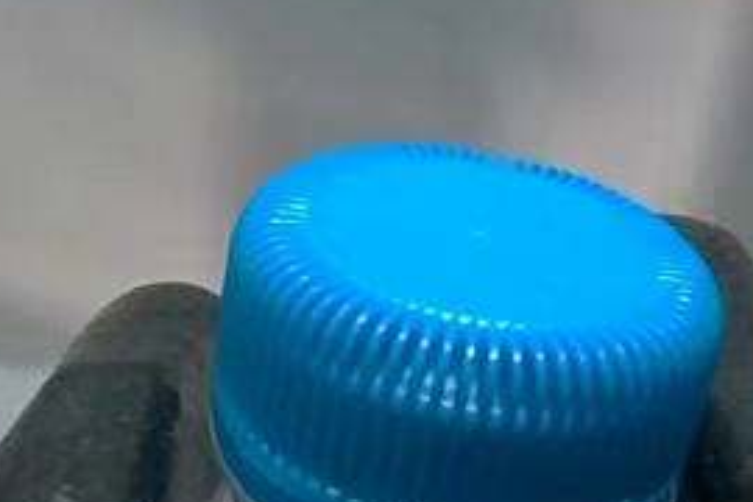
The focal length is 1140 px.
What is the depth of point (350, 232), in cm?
6.9
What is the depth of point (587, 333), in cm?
6.1
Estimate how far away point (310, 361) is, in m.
0.06
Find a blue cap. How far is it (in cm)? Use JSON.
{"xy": [464, 361], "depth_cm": 6.0}
